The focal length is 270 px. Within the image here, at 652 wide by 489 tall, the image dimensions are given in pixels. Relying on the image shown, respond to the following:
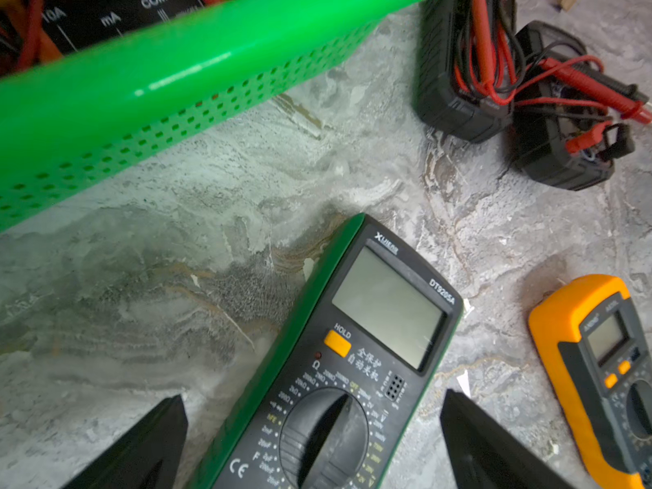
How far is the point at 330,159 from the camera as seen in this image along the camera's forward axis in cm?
17.6

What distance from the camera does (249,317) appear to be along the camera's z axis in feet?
0.484

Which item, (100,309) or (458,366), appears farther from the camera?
(458,366)

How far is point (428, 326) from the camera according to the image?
0.514 ft

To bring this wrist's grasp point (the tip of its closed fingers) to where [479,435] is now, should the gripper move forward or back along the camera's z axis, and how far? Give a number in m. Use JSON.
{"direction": "back", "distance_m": 0.020}

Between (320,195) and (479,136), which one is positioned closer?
(320,195)

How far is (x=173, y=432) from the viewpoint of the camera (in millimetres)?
84

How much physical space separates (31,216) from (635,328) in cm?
37.0

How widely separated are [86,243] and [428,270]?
0.584 feet

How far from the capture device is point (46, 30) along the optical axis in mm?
122

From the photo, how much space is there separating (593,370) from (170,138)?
28.4cm

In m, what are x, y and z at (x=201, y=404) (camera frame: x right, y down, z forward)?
(-0.062, 0.075, 0.134)

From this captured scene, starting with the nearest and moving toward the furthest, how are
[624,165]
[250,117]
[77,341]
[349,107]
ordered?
1. [77,341]
2. [250,117]
3. [349,107]
4. [624,165]

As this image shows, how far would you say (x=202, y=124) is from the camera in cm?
14.1

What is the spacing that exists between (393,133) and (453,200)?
0.064m

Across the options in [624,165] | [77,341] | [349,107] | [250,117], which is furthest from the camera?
[624,165]

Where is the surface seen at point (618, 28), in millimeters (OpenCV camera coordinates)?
(311, -215, 312)

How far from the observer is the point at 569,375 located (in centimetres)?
19.3

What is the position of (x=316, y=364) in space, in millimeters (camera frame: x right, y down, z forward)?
(-5, 55, 132)

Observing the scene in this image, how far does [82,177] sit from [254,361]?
113 mm

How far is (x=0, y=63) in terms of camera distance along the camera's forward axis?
11.6cm

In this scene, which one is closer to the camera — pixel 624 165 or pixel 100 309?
pixel 100 309

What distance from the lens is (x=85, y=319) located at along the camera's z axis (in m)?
0.122

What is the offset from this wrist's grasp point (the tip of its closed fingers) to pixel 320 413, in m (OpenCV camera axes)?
(0.002, 0.022, 0.034)

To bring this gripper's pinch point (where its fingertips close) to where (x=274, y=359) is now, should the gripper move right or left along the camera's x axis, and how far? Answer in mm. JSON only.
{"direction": "left", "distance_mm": 21}

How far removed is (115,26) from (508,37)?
0.223 meters

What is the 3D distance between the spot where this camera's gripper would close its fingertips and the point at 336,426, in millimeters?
43
